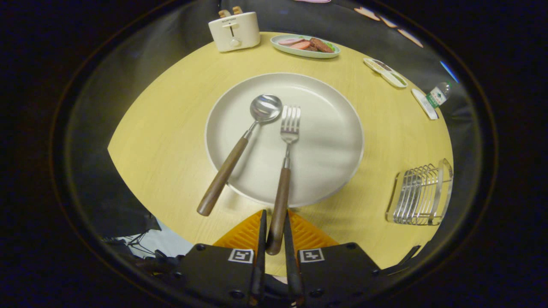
Input: Tell me how far into the scene the spot at pixel (236, 185) sits, measured from the camera. Report lengths in cm. A rough figure will do. Tell me briefly.
Output: The camera sees the spot at pixel (236, 185) at a depth of 14 cm.
Input: Tell me how far into the scene the spot at pixel (322, 218) sits, measured from the camera. Report lengths in cm. A rough figure will do. Tell me briefly.
Output: The camera sees the spot at pixel (322, 218) at a depth of 16 cm.
Input: Tell me how far into the scene the spot at pixel (252, 125) sits, measured from the camera. Report lengths in cm. A rough figure will do. Tell me briefly.
Output: The camera sees the spot at pixel (252, 125) at a depth of 17 cm.
Input: Tell me how far into the scene the spot at pixel (189, 119) sits, measured from the camera. Report lengths in cm. A rough figure will do. Tell me briefly.
Output: The camera sees the spot at pixel (189, 119) at a depth of 20 cm.
Input: Tell me how far into the scene the spot at pixel (322, 238) sits, measured from the camera. Report lengths in cm. A rough figure will do. Tell me briefly.
Output: The camera sees the spot at pixel (322, 238) at a depth of 9 cm.
